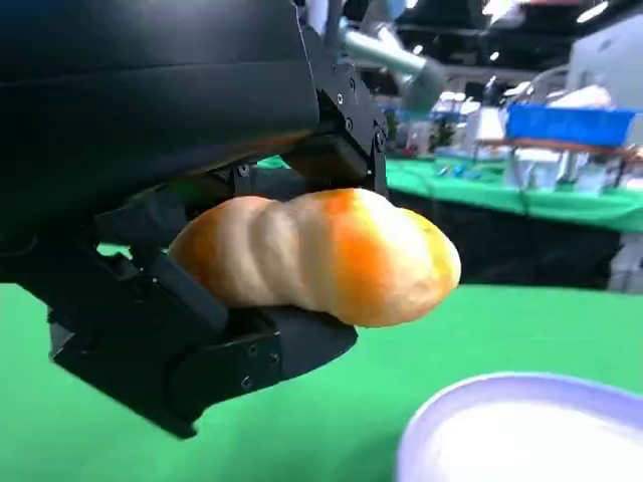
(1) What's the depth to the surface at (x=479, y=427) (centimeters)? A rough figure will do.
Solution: I'd say 23 centimeters.
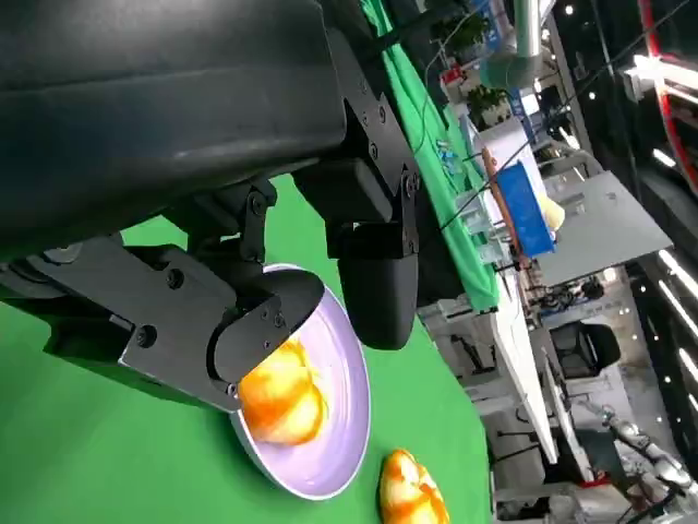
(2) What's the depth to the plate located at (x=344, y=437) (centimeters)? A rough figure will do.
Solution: I'd say 41 centimeters.
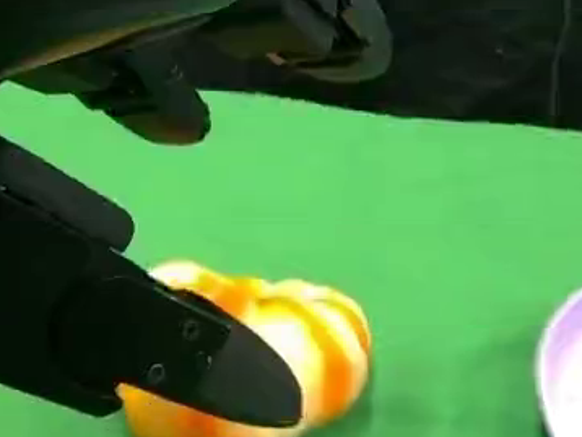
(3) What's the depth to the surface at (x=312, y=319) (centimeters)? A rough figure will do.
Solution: I'd say 23 centimeters.
